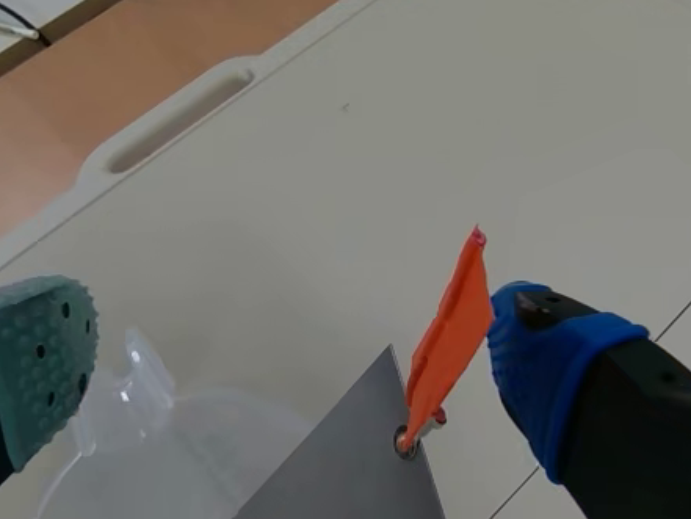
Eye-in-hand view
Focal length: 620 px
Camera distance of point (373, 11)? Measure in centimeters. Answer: 38.1
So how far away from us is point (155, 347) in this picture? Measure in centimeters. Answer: 28.3
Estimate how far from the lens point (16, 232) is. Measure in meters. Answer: 0.324
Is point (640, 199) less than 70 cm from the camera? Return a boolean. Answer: true
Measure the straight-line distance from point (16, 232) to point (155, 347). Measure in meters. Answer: 0.110
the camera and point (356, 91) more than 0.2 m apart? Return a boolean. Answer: true
